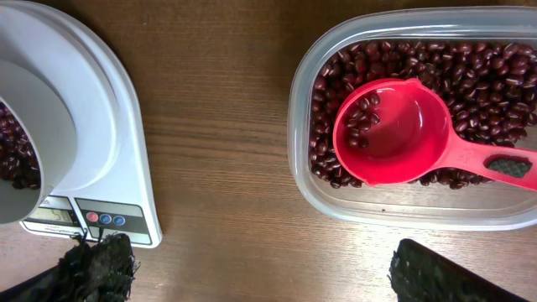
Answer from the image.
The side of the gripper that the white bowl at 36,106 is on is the left.
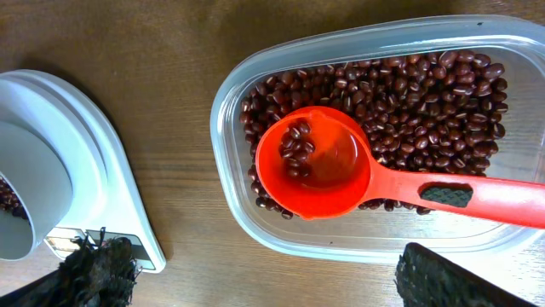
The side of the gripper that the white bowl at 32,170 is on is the left.
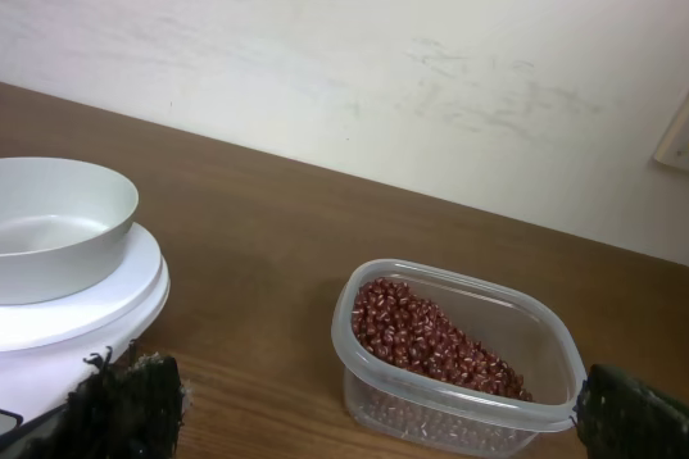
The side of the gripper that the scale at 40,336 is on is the left.
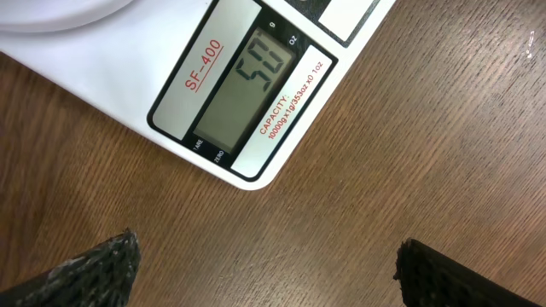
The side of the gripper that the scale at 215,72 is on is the left.
